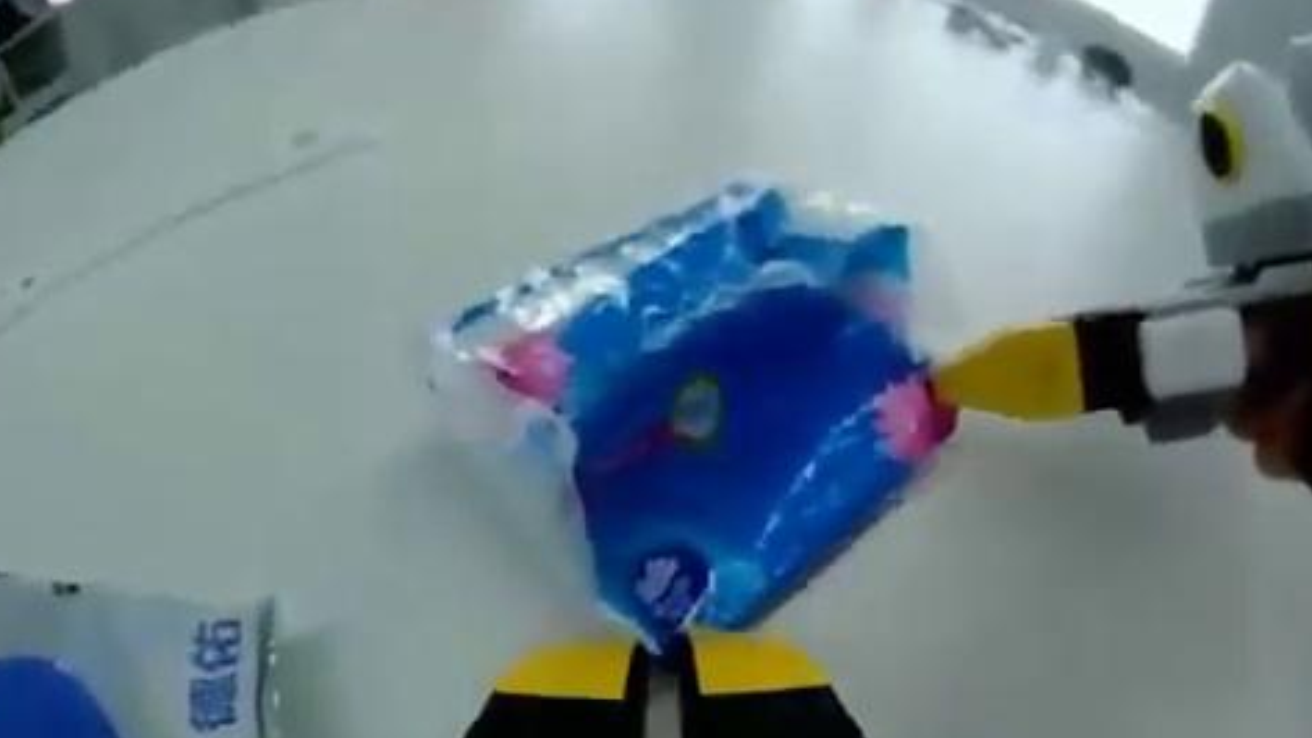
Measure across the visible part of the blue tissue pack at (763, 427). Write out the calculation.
Actual span ≈ 10.6 cm
Endpoints: (608, 241), (854, 535)
Apparent span = sqrt((854 - 608)^2 + (535 - 241)^2) = 383 px
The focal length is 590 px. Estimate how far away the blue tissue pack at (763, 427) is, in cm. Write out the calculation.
Distance = focal length * actual span / apparent span = 590 * 10.6 / 383 = 16.3 cm
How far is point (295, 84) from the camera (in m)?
0.35
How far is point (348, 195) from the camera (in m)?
0.25
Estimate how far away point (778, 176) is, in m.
0.28
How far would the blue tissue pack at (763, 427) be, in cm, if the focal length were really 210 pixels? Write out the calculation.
Distance = focal length * actual span / apparent span = 210 * 10.6 / 383 = 5.8 cm
